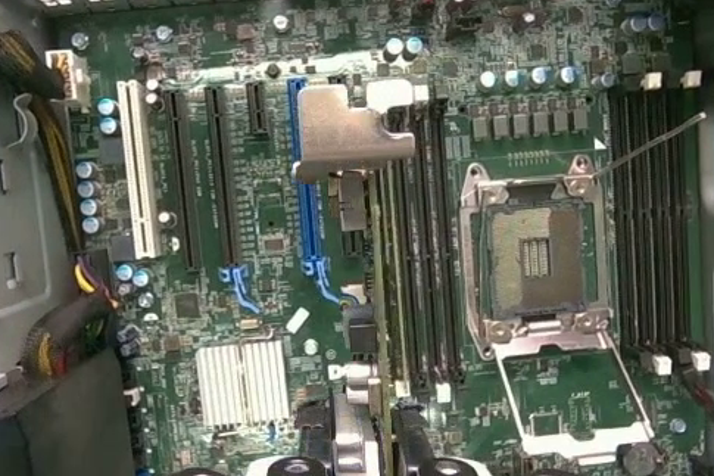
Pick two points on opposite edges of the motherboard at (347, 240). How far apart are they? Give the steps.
True size ≈ 30.4 cm
Edges: (113, 262), (696, 209)
Size in the image = sqrt((696 - 113)^2 + (262 - 209)^2) = 585 px
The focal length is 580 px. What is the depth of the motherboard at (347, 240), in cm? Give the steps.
Distance from the camera = focal length * true size / size in the image = 580 * 30.4 / 585 = 30.1 cm
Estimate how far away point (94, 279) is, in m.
0.257
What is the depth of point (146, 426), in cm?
30.2
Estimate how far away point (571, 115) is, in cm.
29.5
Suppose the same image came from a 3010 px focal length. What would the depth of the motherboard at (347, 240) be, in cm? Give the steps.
Distance from the camera = focal length * true size / size in the image = 3010 * 30.4 / 585 = 156.4 cm
